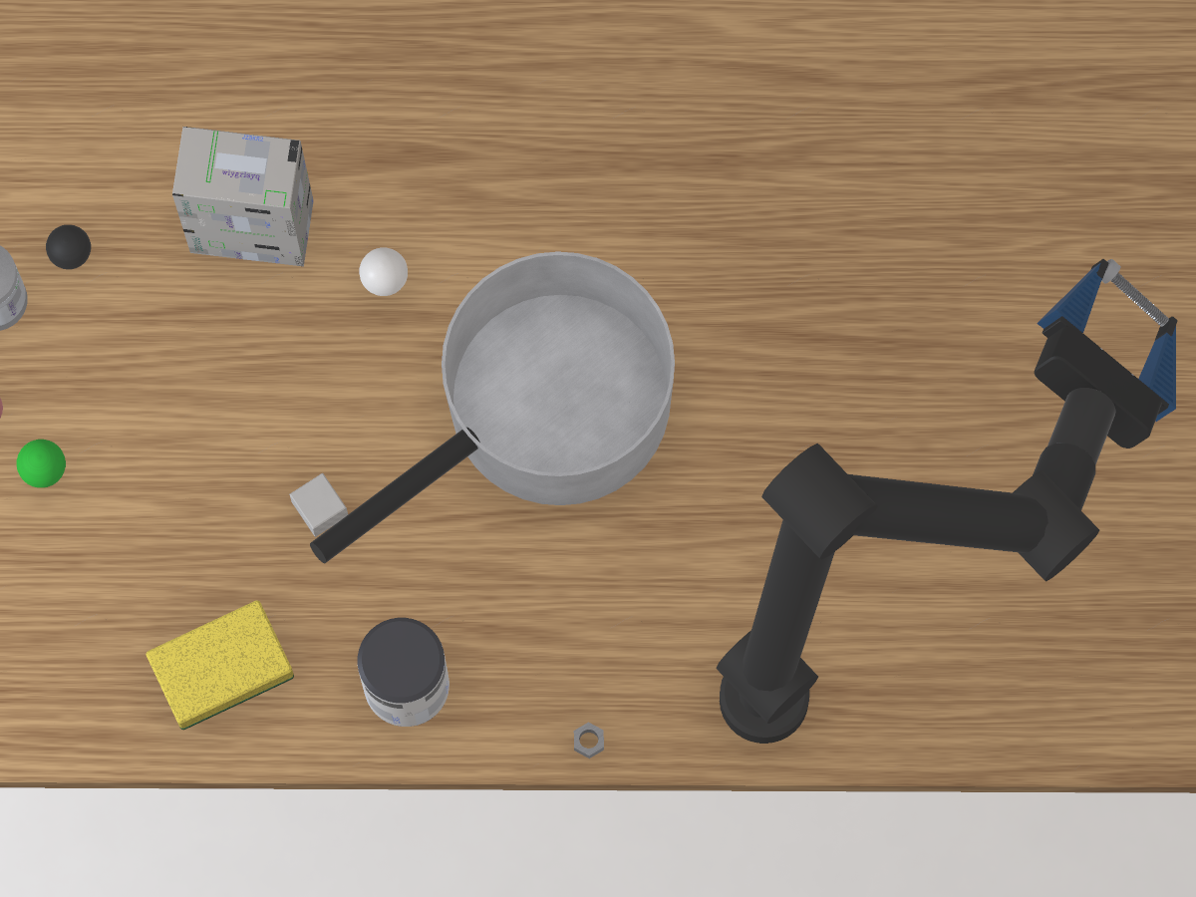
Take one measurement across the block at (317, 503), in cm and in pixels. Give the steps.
Real size ≈ 4.3 cm
Endpoints: (305, 484), (332, 525)
Apparent size = √((332 − 305)² + (525 − 484)²) = 49 px
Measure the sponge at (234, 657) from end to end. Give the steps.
Real size ≈ 10.8 cm
Endpoints: (164, 691), (277, 638)
Apparent size = √((277 − 164)² + (691 − 638)²) = 125 px
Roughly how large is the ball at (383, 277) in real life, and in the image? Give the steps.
Real size ≈ 4.2 cm
Endpoints: (383, 247), (383, 295)
Apparent size = 295 − 247 = 48 px
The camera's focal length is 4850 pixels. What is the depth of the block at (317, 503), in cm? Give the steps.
Distance = focal length × real size ÷ apparent size = 4850 × 4.3 ÷ 49 = 425.6 cm
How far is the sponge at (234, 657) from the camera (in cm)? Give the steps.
Distance = focal length × real size ÷ apparent size = 4850 × 10.8 ÷ 125 = 419.0 cm
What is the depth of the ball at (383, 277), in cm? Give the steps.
Distance = focal length × real size ÷ apparent size = 4850 × 4.2 ÷ 48 = 424.4 cm
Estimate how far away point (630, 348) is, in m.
4.277
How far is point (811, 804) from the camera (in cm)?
481.5
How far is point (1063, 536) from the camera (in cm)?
373.0
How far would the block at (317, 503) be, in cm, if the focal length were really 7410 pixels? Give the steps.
Distance = focal length × real size ÷ apparent size = 7410 × 4.3 ÷ 49 = 650.3 cm
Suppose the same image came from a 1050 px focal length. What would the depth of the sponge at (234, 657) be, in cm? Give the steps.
Distance = focal length × real size ÷ apparent size = 1050 × 10.8 ÷ 125 = 90.7 cm
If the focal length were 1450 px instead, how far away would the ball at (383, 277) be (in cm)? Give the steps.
Distance = focal length × real size ÷ apparent size = 1450 × 4.2 ÷ 48 = 126.9 cm
